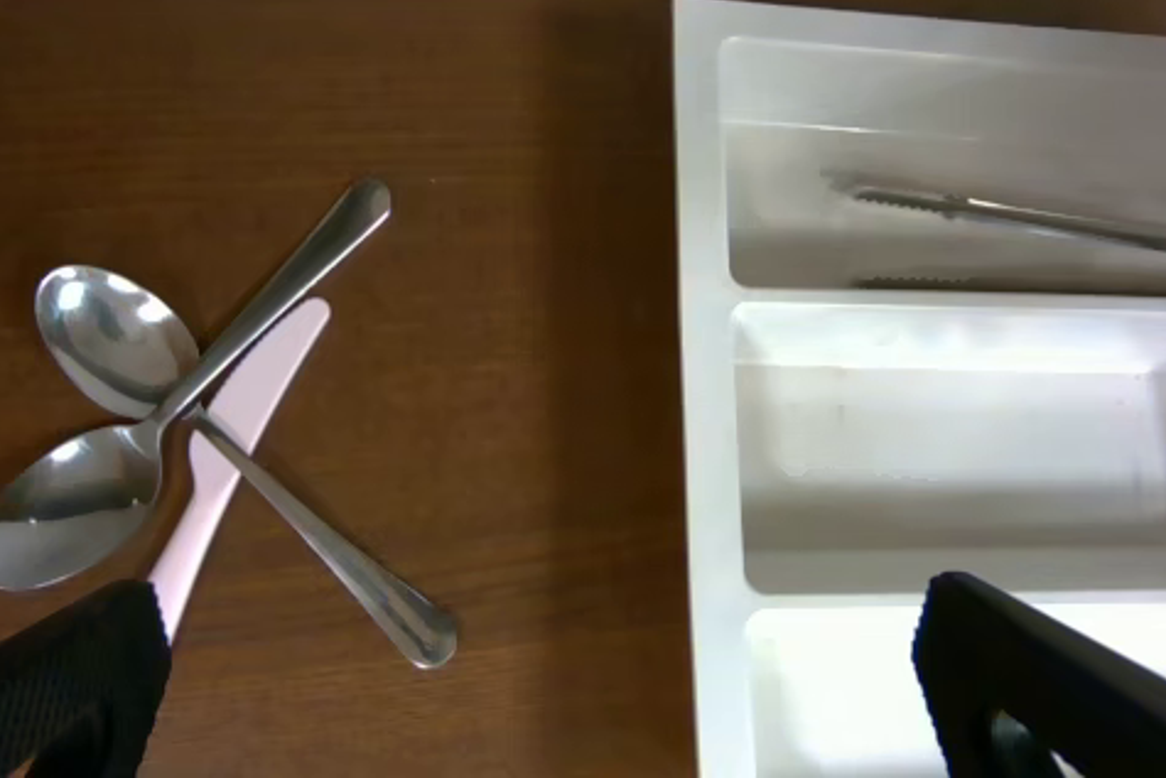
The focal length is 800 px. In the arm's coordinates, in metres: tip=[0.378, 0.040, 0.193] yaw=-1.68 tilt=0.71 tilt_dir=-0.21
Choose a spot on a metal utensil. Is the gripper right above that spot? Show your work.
Metal utensil: at (79, 499)
Spot straight below the gripper: (492, 566)
Gap right in the picture: about -0.141 m
Gap up in the picture: about 0.021 m
Picture right, in the arm's axes = (cos(yaw), sin(yaw)) = (cos(-1.68), sin(-1.68)) = (-0.109, -0.994)
Picture up, in the arm's axes = (-sin(yaw), cos(yaw)) = (0.994, -0.109)
Move = gap right * picture right + gap up * picture up = -0.141 * (-0.109, -0.994) + 0.021 * (0.994, -0.109) = (0.036, 0.138) m
New position = tip + move = (0.378, 0.040) + (0.036, 0.138) = (0.414, 0.178) m
Distance to move = sqrt(0.036^2 + 0.138^2) = 0.143 m
Lined up (within 0.02 m)? 0.143 >= 0.02, so no
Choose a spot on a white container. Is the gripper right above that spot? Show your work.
White container: at (1066, 445)
Spot straight below the gripper: (492, 566)
Gap right in the picture: about 0.235 m
Gap up in the picture: about 0.049 m
Picture right, in the arm's axes = (cos(yaw), sin(yaw)) = (cos(-1.68), sin(-1.68)) = (-0.109, -0.994)
Picture up, in the arm's axes = (-sin(yaw), cos(yaw)) = (0.994, -0.109)
Move = gap right * picture right + gap up * picture up = 0.235 * (-0.109, -0.994) + 0.049 * (0.994, -0.109) = (0.023, -0.239) m
New position = tip + move = (0.378, 0.040) + (0.023, -0.239) = (0.401, -0.199) m
Distance to move = sqrt(0.023^2 + (-0.239)^2) = 0.240 m
Lined up (within 0.02 m)? 0.240 >= 0.02, so no
